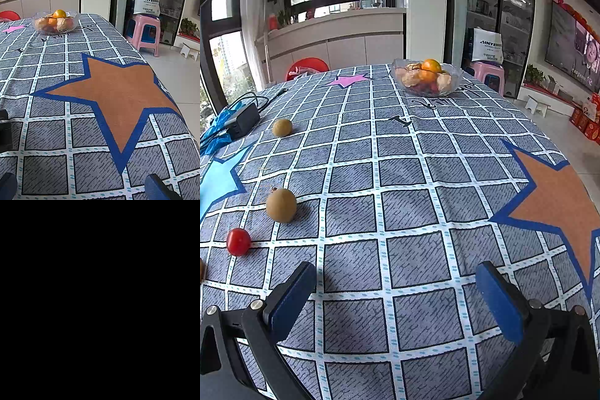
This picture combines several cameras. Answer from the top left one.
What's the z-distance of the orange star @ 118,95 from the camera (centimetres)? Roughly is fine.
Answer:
18
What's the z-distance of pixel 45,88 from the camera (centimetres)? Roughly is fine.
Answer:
18
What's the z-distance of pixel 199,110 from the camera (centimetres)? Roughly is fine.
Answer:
106
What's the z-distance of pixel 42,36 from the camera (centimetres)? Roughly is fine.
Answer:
33
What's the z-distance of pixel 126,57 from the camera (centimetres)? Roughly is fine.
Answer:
25
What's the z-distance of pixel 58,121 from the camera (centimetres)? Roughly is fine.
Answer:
14
